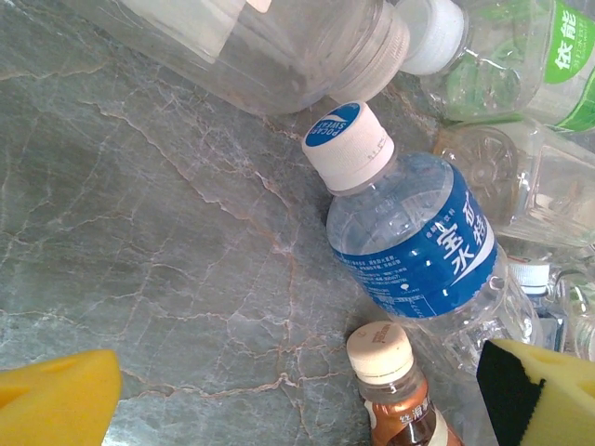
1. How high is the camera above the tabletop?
150 millimetres
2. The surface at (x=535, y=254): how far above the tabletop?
35 millimetres
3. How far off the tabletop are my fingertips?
75 millimetres
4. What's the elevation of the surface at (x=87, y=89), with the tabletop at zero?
0 millimetres
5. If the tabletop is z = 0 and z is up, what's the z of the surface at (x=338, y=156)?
44 millimetres
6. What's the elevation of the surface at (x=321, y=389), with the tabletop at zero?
0 millimetres
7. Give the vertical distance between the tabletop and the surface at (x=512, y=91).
48 millimetres
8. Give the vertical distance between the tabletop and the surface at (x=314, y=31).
49 millimetres
